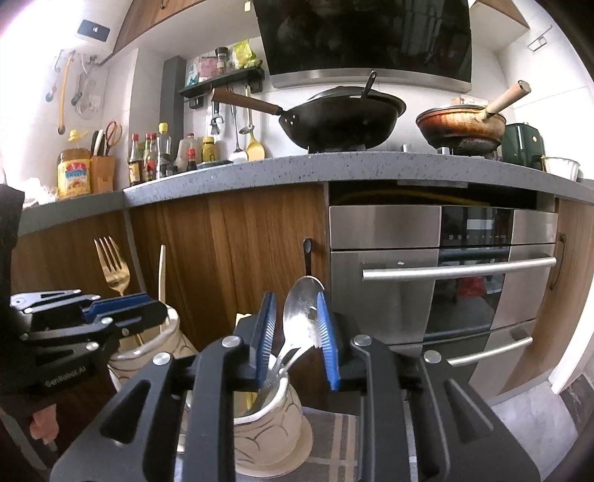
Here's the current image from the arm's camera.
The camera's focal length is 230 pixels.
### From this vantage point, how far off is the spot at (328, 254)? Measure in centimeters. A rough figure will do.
39 cm

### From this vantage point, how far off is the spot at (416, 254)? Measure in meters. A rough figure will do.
0.36 m

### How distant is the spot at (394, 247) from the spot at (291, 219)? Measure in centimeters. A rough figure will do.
18 cm

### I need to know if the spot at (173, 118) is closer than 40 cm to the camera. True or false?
False

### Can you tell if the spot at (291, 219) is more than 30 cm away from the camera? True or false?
True

